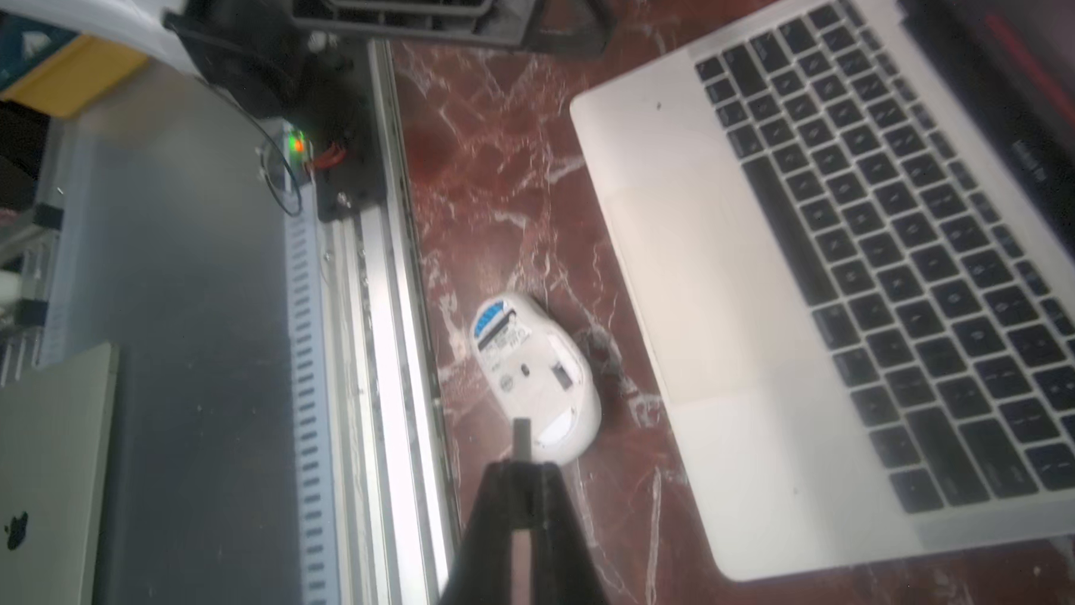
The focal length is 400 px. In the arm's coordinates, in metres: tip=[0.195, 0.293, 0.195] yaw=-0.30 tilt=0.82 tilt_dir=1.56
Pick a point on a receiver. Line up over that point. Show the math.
Receiver: pixel (521, 434)
Spot straight below the gripper: (596, 431)
Offset right in the picture ~ -0.002 m
Offset up in the picture ~ 0.009 m
Picture right, in the arm's axes = (cos(yaw), sin(yaw)) = (cos(-0.30), sin(-0.30)) = (0.955, -0.296)
Picture up, in the arm's axes = (-sin(yaw), cos(yaw)) = (0.296, 0.955)
Move = offset right * picture right + offset up * picture up = -0.002 * (0.955, -0.296) + 0.009 * (0.296, 0.955) = (0.001, 0.009) m
Target = tip + move = (0.195, 0.293) + (0.001, 0.009) = (0.196, 0.302) m
Distance to move = sqrt(0.001**2 + 0.009**2) = 0.009 m
Lined up before moving (within 0.02 m)? 0.009 < 0.02, so yes
